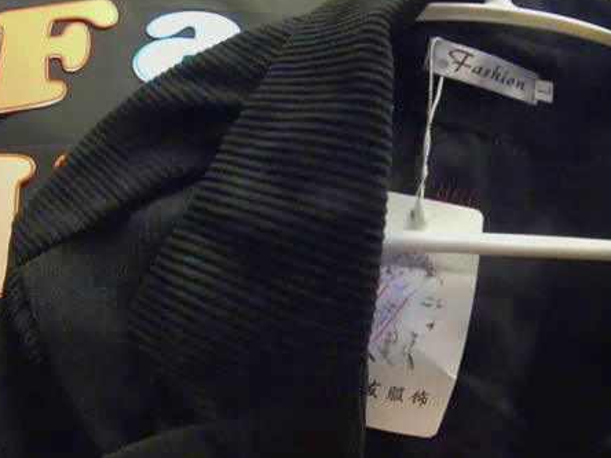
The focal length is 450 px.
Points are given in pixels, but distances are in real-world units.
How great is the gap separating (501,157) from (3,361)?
7.97 inches

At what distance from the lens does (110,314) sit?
120 mm

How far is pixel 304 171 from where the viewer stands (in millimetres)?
105

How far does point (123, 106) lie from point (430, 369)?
14.8cm

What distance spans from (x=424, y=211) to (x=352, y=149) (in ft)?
0.174

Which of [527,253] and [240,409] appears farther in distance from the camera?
[527,253]

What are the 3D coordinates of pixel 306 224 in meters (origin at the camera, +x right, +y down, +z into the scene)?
(0.000, -0.001, 0.102)

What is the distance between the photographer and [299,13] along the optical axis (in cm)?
96.0

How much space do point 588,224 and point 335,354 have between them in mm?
120

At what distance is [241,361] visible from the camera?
0.103 meters

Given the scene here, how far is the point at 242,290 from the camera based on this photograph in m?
0.104

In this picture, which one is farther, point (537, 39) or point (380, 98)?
point (537, 39)

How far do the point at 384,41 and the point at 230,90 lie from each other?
0.176ft

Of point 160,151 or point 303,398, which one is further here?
point 160,151

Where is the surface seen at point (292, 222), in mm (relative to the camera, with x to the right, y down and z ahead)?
(-3, -2, 103)

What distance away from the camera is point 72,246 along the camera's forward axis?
0.130m

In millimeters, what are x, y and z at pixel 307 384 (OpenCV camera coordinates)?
(1, 44, 104)

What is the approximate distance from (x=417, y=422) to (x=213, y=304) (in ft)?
0.278

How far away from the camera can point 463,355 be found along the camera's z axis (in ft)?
0.465

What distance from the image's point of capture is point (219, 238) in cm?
10.8

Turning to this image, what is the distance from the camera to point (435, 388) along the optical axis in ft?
0.433
